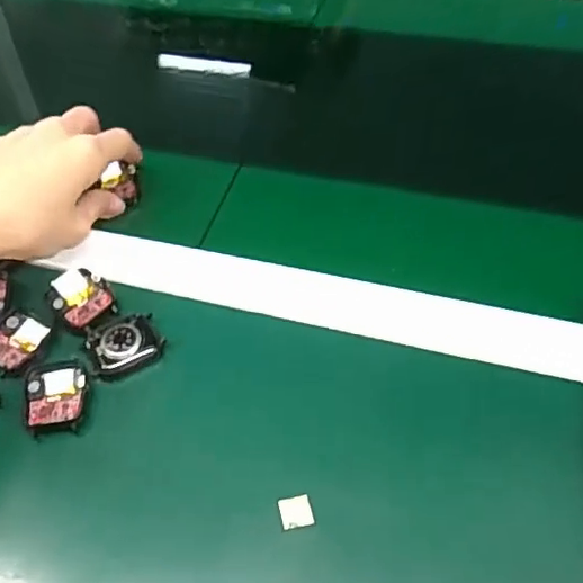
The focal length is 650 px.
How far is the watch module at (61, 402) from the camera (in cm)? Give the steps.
Opposite edges: (58, 362), (58, 430)
Real size ≈ 4.0 cm
Size in pixels = 430 - 362 = 68 px
Distance = focal length * real size / size in pixels = 650 * 4.0 / 68 = 38.2 cm
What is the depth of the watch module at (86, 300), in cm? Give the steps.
Opposite edges: (63, 272), (97, 324)
Real size ≈ 4.1 cm
Size in pixels = sqrt((97 - 63)^2 + (324 - 272)^2) = 62 px
Distance = focal length * real size / size in pixels = 650 * 4.1 / 62 = 43.0 cm
